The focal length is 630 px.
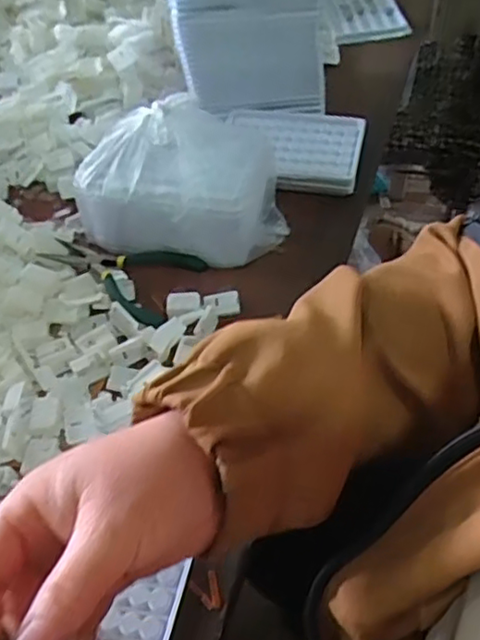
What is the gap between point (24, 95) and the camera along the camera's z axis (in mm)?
686

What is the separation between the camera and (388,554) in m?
0.294

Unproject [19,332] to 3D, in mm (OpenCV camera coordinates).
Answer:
(-160, 10, 466)

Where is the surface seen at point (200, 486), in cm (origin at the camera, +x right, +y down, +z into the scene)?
(-1.6, 6.8, 25.3)

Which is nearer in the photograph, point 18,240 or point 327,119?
point 18,240

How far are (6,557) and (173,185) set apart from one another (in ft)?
1.055

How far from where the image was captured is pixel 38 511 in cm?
24.4

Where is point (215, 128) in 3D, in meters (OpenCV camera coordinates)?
(-0.019, -0.151, 0.521)

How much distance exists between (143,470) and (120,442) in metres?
0.017

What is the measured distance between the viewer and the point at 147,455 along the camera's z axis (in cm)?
24.6

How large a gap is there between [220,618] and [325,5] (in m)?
0.703

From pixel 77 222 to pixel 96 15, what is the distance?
1.100 ft

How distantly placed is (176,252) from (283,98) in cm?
22.2

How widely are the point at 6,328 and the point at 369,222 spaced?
1317 mm

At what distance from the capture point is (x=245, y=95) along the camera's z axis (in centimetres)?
64.7

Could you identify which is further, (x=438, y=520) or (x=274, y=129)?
(x=274, y=129)

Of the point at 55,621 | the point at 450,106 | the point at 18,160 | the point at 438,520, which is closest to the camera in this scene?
the point at 55,621

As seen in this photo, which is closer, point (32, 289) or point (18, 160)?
point (32, 289)

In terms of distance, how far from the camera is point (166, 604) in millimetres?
351

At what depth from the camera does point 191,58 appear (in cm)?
61.9

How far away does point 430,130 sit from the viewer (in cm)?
114.8

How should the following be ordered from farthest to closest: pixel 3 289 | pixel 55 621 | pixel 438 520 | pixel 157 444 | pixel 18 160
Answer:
pixel 18 160
pixel 3 289
pixel 438 520
pixel 157 444
pixel 55 621

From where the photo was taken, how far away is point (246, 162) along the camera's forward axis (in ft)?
1.708
